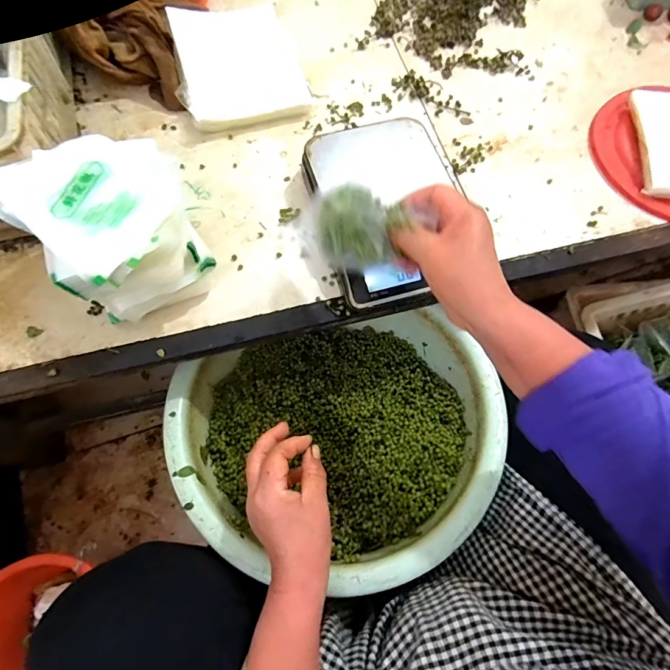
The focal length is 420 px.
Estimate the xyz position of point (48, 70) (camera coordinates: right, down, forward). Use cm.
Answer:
(-34.9, -32.3, 50.7)

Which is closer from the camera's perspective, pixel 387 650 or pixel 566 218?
pixel 387 650

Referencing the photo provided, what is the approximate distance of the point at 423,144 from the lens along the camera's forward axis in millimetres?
488

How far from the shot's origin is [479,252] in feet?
1.028

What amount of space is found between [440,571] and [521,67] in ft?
2.249

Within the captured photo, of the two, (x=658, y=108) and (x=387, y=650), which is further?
(x=658, y=108)

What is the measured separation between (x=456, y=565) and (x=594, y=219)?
1.436 ft

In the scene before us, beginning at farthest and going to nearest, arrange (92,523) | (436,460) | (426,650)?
(92,523) → (436,460) → (426,650)

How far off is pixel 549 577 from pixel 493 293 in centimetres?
28.4

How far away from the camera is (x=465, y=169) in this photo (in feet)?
1.761

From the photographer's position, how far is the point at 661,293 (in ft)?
1.916

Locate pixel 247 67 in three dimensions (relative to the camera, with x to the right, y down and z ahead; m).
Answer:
(-0.118, -0.363, 0.564)

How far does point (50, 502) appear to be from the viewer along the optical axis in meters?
0.804

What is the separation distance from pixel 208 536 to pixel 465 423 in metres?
0.323

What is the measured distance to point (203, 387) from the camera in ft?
1.750

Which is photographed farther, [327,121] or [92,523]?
[92,523]

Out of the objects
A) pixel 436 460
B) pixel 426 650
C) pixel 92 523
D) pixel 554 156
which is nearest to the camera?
pixel 426 650

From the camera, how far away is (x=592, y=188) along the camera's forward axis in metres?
0.529

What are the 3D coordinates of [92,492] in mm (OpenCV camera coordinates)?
(-475, 308, 818)

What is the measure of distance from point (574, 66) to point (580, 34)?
82 mm

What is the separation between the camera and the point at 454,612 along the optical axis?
36.5cm

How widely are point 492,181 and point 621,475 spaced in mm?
382

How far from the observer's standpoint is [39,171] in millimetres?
378
